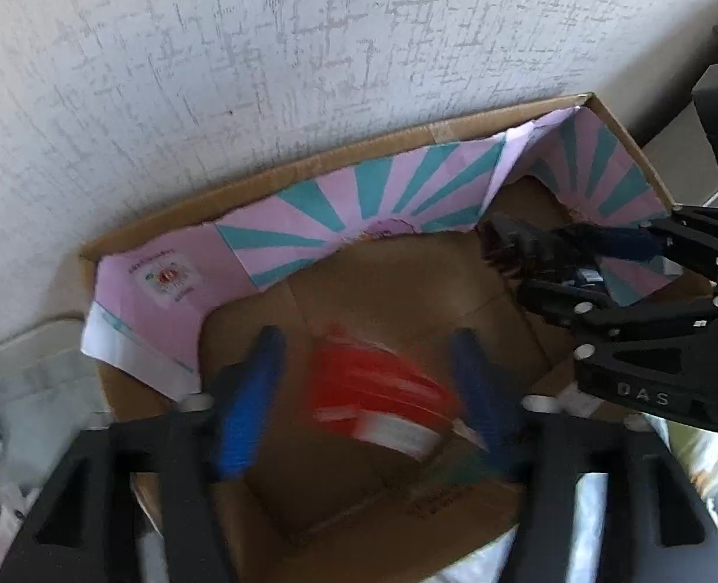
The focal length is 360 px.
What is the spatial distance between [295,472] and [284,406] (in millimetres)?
44

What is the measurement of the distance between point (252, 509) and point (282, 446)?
0.154 ft

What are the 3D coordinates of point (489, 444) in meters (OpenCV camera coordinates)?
(0.028, 0.034, 0.069)

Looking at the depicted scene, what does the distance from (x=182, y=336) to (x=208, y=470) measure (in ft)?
0.523

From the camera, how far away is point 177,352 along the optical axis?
190 mm

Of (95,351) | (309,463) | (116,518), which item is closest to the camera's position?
(116,518)

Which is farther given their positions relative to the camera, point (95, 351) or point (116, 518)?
point (95, 351)

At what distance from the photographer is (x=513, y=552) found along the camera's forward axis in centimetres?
4.2

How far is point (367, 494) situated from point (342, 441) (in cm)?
3.8

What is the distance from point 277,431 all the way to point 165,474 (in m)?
0.166

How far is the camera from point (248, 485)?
19.5 centimetres

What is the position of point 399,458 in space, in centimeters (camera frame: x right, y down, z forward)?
(2.4, 10.6, 20.8)

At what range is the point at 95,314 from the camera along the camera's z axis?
0.127 m

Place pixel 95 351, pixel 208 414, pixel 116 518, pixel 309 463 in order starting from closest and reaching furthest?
pixel 116 518 → pixel 208 414 → pixel 95 351 → pixel 309 463

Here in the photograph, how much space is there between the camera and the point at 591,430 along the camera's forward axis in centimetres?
6.3

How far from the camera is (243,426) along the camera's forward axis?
74 millimetres

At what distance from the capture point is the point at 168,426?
0.069 meters

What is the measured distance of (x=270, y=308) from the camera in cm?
23.2

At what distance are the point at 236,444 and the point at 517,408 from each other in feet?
0.201

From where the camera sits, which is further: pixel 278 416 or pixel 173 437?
pixel 278 416

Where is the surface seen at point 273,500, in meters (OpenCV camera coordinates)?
(-0.054, 0.133, 0.194)

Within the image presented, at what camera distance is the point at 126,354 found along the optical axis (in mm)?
143

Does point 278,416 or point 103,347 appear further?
point 278,416
